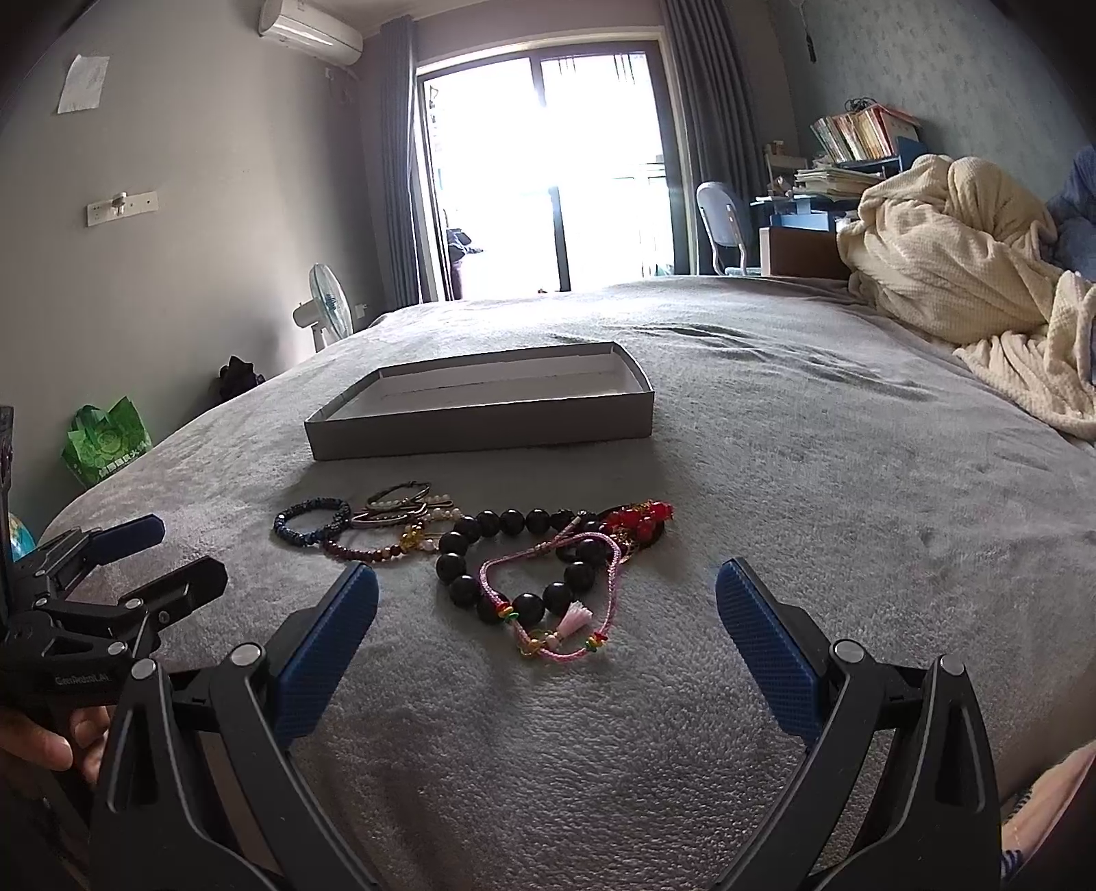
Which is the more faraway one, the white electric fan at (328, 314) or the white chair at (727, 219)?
white electric fan

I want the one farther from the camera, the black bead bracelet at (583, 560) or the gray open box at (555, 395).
gray open box

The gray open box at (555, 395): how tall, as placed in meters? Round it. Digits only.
0.04

